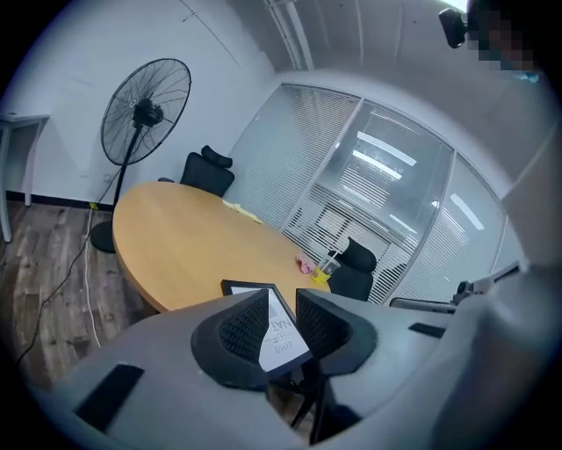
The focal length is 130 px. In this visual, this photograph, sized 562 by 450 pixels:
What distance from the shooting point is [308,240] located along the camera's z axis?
43.94 inches

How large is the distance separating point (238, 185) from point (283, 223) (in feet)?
2.21

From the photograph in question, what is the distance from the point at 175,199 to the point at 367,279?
1.24m

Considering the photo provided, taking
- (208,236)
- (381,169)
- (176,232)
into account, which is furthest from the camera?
(381,169)

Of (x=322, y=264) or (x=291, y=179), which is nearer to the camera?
(x=322, y=264)

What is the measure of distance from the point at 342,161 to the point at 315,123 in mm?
510

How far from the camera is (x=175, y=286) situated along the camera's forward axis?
0.590ft

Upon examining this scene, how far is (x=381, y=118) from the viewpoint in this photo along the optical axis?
911 millimetres

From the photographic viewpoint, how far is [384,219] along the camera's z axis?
91.6cm

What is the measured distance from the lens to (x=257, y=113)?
55.07 inches

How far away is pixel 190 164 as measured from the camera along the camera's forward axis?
1.06 metres

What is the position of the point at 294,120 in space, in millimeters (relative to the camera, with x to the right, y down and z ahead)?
(140, -1116, 1211)

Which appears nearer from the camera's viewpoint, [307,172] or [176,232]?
[176,232]

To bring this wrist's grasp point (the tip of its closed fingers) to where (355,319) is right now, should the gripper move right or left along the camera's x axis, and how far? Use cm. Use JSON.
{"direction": "right", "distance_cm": 2.7}

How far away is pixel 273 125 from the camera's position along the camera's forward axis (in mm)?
1296

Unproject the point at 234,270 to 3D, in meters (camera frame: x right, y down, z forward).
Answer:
(-0.125, 0.121, 0.326)

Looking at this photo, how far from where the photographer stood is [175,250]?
9.90 inches

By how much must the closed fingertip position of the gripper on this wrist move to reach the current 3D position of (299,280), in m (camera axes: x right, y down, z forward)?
(0.063, 0.167, 0.380)

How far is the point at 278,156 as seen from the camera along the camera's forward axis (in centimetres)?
123.8

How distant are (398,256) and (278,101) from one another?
2.10 meters

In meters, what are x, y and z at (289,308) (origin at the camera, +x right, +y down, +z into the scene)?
(0.019, 0.208, 0.292)

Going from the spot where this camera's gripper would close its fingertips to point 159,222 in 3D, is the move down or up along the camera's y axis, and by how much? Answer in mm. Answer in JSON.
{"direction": "up", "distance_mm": 57}

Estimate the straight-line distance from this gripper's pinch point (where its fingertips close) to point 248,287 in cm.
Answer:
21.4

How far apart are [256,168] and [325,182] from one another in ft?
2.34

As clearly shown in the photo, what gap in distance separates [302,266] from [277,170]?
0.96 meters

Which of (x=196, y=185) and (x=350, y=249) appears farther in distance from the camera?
(x=196, y=185)

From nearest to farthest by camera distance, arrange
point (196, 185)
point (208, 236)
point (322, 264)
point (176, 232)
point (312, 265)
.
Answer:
point (176, 232)
point (208, 236)
point (322, 264)
point (312, 265)
point (196, 185)
